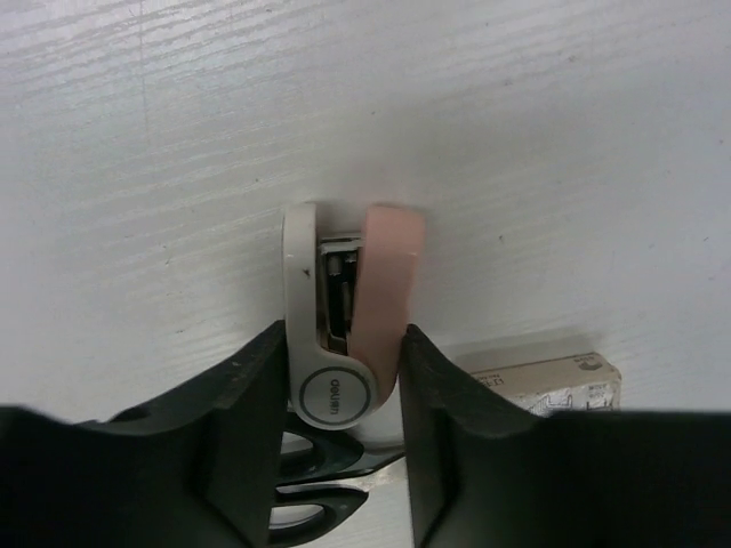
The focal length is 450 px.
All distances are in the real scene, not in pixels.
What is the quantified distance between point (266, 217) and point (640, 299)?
0.426 ft

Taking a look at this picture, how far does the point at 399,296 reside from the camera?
0.405 feet

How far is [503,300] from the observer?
0.495ft

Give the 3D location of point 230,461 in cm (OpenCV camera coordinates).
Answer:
(-2.2, 3.1, 7.5)

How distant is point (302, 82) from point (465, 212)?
6.1cm

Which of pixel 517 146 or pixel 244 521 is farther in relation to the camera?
pixel 517 146

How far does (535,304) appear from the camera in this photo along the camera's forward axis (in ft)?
0.50

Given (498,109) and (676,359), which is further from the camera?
(676,359)

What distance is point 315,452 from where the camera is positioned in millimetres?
165

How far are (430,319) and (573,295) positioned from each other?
5.0 cm

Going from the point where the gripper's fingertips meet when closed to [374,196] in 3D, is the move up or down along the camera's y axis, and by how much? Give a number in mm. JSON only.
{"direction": "up", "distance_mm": 42}

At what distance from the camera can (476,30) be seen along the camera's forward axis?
11.9cm

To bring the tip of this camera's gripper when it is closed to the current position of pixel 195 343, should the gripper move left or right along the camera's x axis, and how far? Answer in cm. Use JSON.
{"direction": "left", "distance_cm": 5.0}

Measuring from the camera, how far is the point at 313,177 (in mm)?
131

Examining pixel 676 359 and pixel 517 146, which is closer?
pixel 517 146

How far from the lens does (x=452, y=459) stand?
5.9 cm

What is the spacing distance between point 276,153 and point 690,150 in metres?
0.12

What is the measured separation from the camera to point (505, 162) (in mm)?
133

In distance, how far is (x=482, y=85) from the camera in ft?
0.41

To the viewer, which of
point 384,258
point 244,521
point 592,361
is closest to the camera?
point 244,521

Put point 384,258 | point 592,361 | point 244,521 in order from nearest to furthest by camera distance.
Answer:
point 244,521 < point 384,258 < point 592,361

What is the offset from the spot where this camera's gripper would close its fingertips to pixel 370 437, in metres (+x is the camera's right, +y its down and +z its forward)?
(0.009, 0.043, 0.021)

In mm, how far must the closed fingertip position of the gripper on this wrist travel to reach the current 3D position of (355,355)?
21

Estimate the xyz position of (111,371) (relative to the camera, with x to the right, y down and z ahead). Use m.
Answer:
(-0.086, 0.031, 0.153)

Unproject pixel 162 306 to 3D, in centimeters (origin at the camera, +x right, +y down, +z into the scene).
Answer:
(-6.4, 0.8, 14.4)

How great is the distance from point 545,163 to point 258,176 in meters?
0.09

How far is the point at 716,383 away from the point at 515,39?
15.1cm
